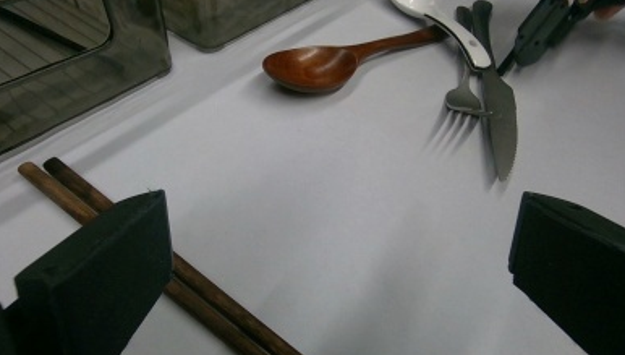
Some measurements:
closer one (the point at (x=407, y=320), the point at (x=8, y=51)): point at (x=407, y=320)
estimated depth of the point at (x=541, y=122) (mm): 229
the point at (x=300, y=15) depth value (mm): 277
